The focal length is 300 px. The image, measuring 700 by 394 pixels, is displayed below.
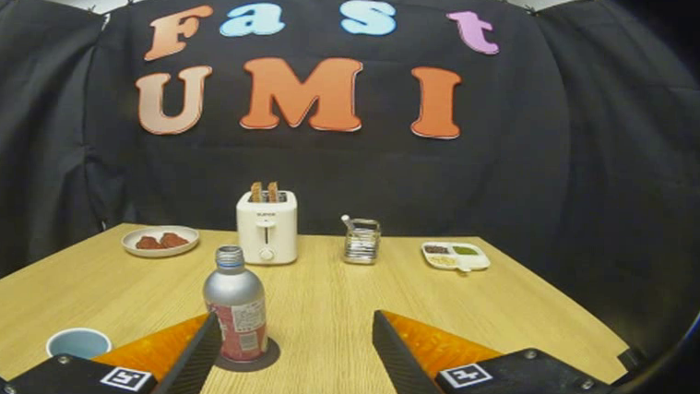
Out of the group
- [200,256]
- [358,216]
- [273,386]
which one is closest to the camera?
[273,386]

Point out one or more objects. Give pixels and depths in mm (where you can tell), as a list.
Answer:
- wire holder (361,240)
- bottle (236,317): 293 mm
- small divided dish (456,255): 775 mm
- dark round coaster (271,354): 355 mm
- pale blue cup (78,342): 193 mm
- white toaster (266,226): 652 mm

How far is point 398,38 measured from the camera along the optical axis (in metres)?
0.86

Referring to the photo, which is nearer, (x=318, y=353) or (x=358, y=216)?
(x=318, y=353)

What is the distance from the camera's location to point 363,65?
34.35 inches

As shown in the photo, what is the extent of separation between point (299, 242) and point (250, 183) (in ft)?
0.90

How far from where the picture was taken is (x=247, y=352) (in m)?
0.32

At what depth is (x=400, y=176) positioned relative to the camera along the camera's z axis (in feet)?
3.08

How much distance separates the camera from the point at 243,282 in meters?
0.30

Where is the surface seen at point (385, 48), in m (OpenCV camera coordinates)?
(0.142, -0.557, 0.862)

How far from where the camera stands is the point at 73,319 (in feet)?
0.97

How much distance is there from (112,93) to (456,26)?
1.34 metres

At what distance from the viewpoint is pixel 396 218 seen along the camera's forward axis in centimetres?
96.0

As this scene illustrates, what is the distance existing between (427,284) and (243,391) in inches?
18.30

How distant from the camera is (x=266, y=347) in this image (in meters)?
0.35

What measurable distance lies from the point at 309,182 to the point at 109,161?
79.5 centimetres

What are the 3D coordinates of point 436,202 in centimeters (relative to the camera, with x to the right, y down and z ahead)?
(28.9, 1.9, 95.5)
